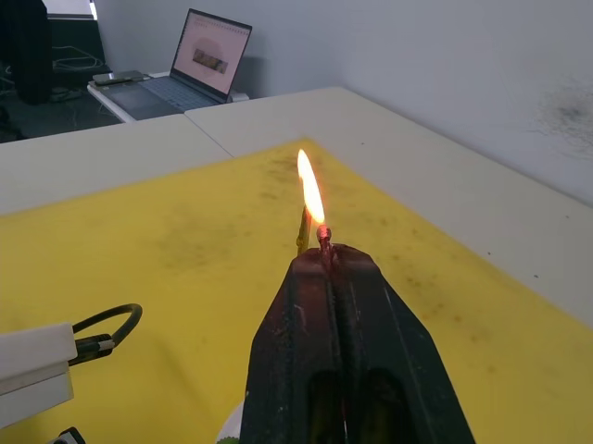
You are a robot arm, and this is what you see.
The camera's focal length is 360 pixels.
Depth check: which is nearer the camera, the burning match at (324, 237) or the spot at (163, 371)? burning match at (324, 237)
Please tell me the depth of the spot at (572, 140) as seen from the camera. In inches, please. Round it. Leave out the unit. 20
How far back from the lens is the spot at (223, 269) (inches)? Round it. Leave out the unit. 13
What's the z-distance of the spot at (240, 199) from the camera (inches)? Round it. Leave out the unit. 16
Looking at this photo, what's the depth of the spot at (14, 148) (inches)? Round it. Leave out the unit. 18
